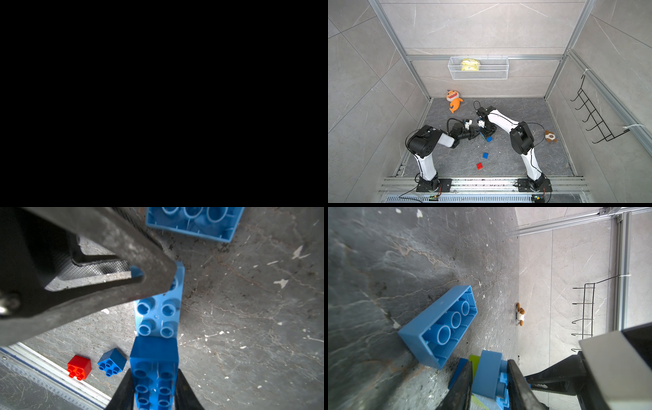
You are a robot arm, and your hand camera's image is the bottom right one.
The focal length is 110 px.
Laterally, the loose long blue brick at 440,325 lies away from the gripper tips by 35 millimetres to the left.
